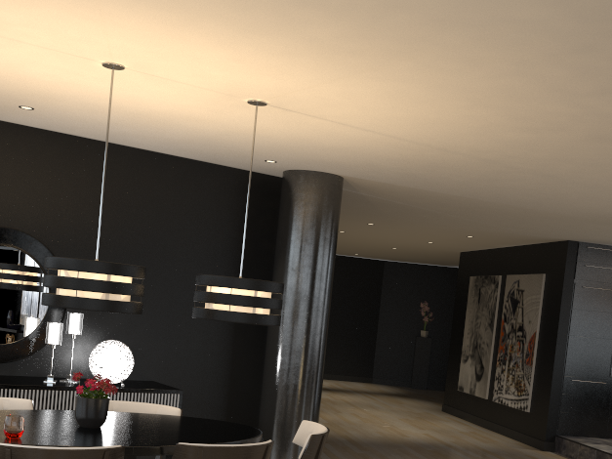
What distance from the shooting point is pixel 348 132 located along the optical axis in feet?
19.4

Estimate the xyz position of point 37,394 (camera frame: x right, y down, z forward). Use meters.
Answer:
(-1.99, 1.22, 6.33)

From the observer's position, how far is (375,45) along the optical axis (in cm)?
399

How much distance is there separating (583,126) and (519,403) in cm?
732

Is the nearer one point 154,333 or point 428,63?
point 428,63

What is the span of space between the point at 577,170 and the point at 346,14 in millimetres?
3314

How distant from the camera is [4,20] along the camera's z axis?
13.9ft

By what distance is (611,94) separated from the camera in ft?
14.2

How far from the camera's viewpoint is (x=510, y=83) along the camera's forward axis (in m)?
4.35

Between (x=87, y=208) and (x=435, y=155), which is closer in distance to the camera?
(x=435, y=155)

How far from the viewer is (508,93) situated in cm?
452

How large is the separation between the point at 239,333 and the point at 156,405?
2372mm

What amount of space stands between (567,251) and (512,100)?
22.4ft

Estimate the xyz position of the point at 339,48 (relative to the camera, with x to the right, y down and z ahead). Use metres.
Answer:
(0.15, -0.81, 4.09)

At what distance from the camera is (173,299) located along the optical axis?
25.0 feet

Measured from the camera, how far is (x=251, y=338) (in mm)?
8044

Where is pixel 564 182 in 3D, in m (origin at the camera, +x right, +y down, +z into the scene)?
(2.05, -0.37, 6.91)

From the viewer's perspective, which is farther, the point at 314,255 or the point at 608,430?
the point at 608,430

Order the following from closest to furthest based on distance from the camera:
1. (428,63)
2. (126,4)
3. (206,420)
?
(126,4) → (428,63) → (206,420)

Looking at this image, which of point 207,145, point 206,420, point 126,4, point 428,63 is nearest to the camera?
point 126,4

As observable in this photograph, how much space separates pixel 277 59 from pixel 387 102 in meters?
0.86

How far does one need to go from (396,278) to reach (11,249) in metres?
12.9

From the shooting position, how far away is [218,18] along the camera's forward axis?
12.7 feet
